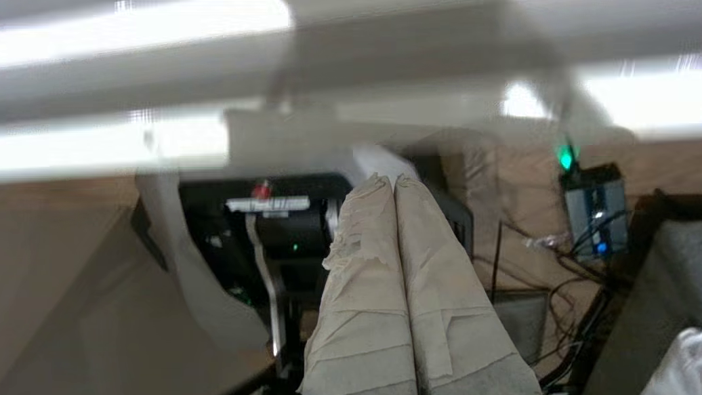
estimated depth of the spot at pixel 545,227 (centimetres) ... 88.1
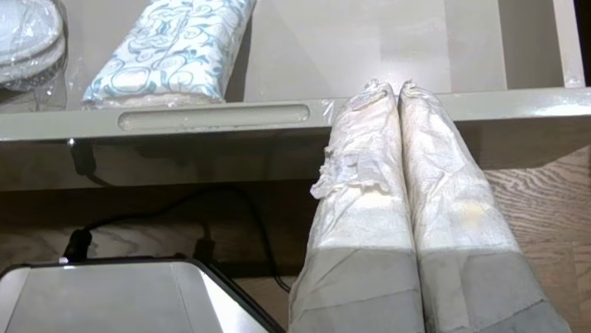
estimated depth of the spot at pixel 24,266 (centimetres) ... 70.7
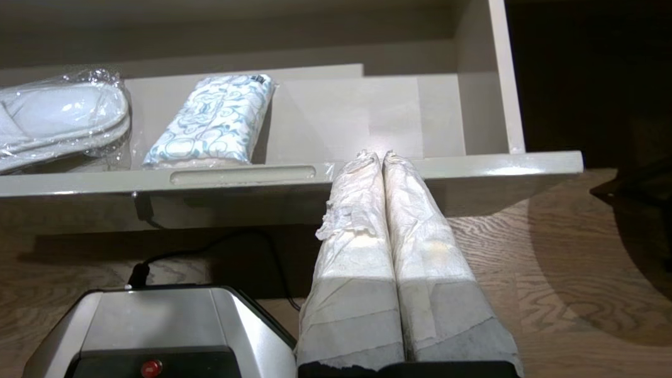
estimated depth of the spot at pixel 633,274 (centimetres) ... 84.3
